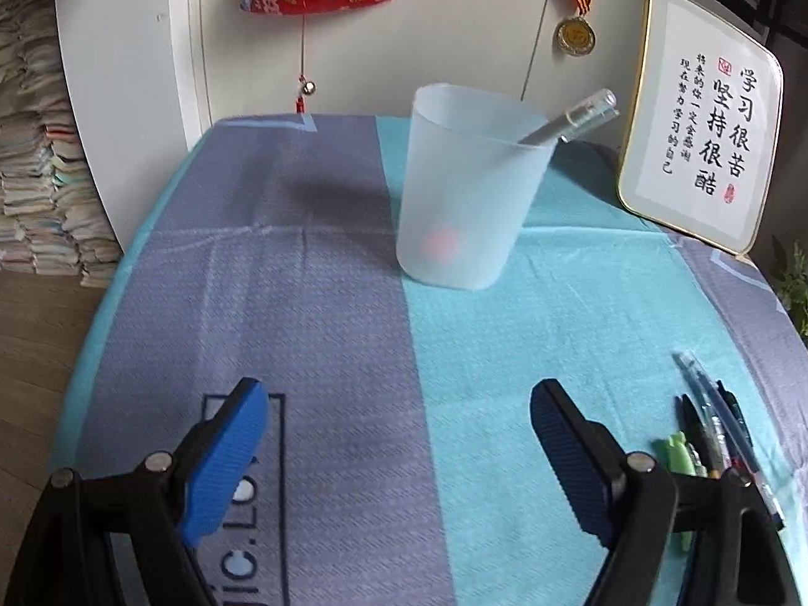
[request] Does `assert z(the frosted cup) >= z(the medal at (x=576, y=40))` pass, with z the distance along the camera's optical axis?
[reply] no
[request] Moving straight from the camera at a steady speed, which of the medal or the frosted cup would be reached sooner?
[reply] the frosted cup
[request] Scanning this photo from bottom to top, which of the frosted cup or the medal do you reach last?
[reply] the medal
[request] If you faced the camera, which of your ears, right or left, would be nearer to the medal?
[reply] left
